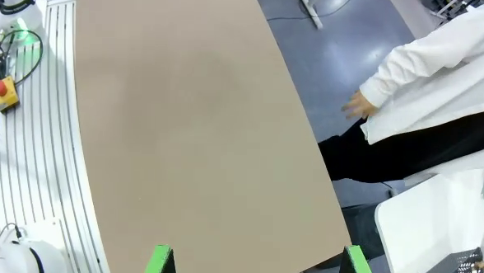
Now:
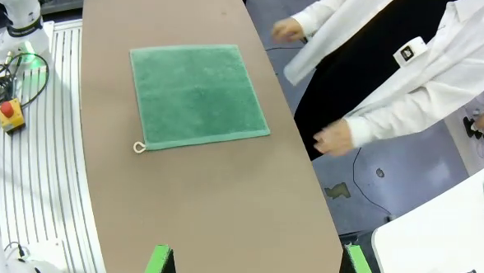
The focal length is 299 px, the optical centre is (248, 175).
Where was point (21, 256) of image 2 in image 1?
[18, 238]
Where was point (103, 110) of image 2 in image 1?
[98, 83]
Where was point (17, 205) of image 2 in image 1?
[13, 186]
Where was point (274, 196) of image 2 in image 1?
[276, 170]
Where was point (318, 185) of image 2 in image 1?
[321, 159]
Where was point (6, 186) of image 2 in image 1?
[1, 167]
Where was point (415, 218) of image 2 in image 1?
[418, 194]
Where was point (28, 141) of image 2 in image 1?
[23, 119]
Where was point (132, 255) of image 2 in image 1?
[130, 233]
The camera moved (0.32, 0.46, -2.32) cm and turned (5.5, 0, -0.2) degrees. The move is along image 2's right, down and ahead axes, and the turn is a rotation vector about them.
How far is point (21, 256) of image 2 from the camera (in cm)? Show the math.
Same point in image 1: (18, 238)
Lens distortion: too large to triangulate
Estimated depth ≈ 56.8 cm
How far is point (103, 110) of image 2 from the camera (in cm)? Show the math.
Same point in image 1: (98, 83)
Lens distortion: too large to triangulate
Estimated depth ≈ 69.3 cm
